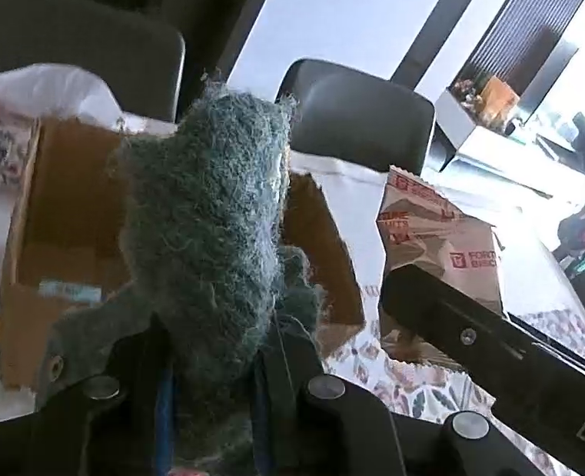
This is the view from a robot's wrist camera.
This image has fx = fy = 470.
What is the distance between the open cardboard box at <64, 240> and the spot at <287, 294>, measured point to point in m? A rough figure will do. Approx. 0.34 m
